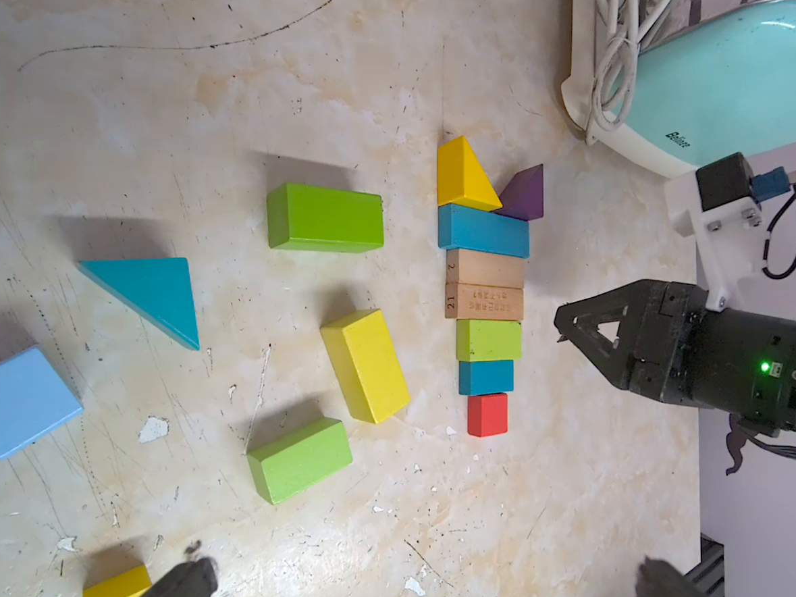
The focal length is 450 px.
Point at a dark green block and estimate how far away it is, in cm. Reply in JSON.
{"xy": [319, 219], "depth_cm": 24.9}
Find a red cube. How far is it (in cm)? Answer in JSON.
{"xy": [485, 421], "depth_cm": 35.0}
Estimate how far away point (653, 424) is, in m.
0.552
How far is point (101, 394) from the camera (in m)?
0.211
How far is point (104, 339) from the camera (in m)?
0.212
